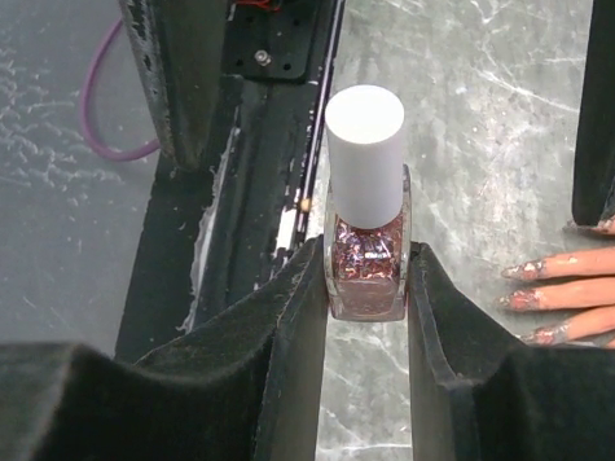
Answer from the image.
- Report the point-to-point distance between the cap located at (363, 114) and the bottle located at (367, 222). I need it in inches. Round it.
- roughly 1 in
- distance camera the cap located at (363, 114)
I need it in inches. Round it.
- roughly 4 in
